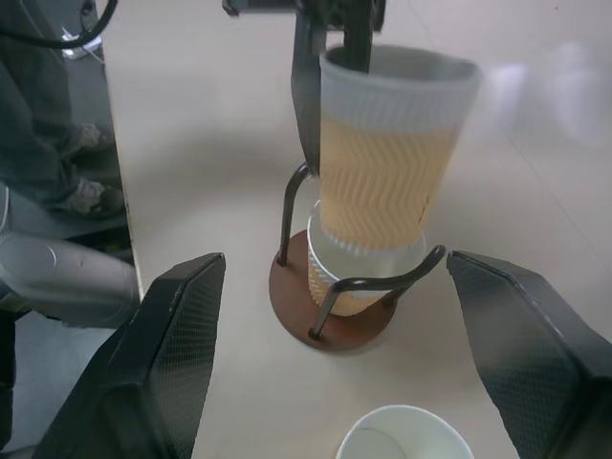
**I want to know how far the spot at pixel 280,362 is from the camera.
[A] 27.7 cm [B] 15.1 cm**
A

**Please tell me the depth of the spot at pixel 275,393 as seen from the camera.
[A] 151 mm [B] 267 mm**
B

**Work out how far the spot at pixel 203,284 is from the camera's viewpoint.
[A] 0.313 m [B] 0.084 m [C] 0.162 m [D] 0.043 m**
B

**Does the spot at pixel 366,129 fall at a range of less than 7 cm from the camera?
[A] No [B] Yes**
A

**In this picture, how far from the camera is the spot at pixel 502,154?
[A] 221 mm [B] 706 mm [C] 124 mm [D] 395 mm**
D

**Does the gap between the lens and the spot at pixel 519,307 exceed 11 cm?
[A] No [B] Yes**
A

